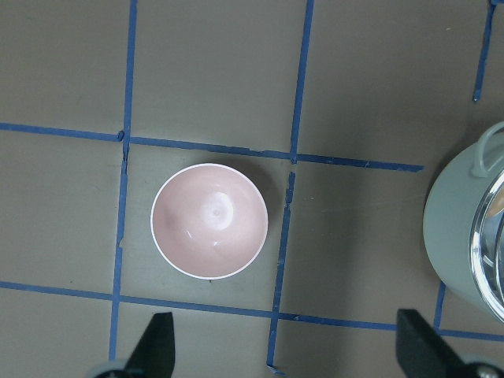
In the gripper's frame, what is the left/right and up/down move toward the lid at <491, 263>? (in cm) Right: 25.2 centimetres, then down: 5.3 centimetres.
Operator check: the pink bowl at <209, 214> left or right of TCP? Left.
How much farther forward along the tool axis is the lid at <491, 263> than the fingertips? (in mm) 247 millimetres.
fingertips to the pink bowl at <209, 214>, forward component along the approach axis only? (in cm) 35.8 centimetres.
